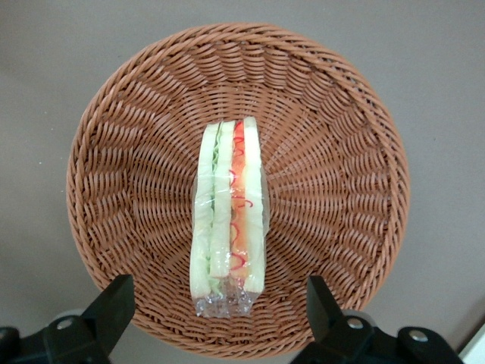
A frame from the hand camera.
1. how much sideways and how much vertical for the gripper to target the sandwich
A) right 0.1 cm and down 2.5 cm
B) right 0.1 cm and up 2.5 cm
B
2. How distant is the basket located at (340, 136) from the gripper fingertips?
A) 17.8 cm
B) 11.1 cm
A
3. How far is the sandwich in front of your fingers, counting only the direction they point?
A) 4.5 cm
B) 2.3 cm
A
